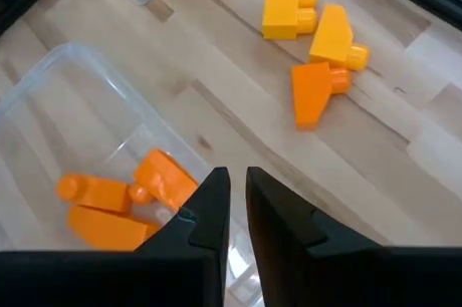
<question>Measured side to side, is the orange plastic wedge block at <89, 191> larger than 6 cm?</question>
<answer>no</answer>
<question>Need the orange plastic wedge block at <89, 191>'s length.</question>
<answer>0.075 m</answer>
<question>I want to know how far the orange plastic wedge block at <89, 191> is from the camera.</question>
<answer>0.348 m</answer>
